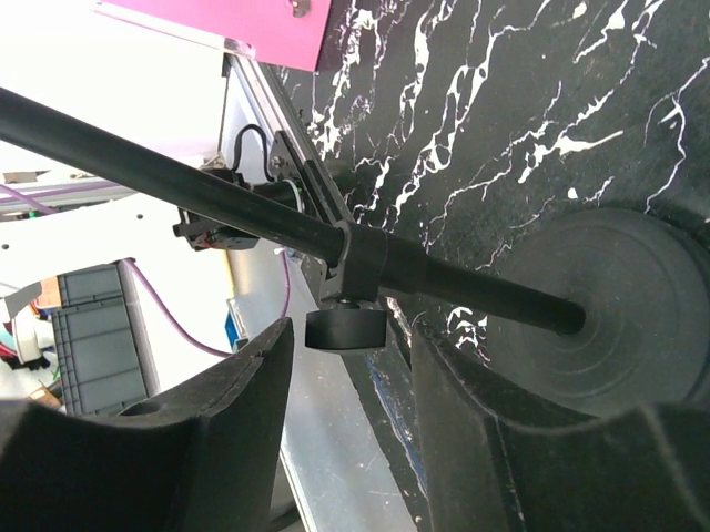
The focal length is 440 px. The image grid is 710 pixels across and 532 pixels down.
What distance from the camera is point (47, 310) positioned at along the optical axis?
2.127 m

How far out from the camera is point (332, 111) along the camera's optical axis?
438mm

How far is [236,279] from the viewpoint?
0.900 meters

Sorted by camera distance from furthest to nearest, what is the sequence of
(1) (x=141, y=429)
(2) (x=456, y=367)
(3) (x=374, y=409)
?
(3) (x=374, y=409)
(2) (x=456, y=367)
(1) (x=141, y=429)

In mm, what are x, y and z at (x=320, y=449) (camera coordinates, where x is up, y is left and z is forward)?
(-272, 54, 659)

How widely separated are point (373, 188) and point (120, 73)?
0.469 meters

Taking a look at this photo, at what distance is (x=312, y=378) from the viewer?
0.630 metres

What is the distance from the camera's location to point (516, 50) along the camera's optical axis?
0.814ft

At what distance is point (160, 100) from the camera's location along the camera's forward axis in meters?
0.688

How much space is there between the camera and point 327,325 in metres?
0.135

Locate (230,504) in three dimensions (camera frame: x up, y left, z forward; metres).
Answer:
(-0.041, 0.022, 0.076)

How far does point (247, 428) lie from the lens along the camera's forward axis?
0.087 meters

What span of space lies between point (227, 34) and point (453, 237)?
27.6 cm

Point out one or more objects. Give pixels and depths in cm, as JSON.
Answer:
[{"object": "clamp knob", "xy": [345, 328], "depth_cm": 13.3}]

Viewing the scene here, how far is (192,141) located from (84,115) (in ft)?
0.571

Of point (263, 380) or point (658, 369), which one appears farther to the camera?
point (658, 369)

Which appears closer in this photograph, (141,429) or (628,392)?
(141,429)

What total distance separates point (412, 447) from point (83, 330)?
87.48 inches
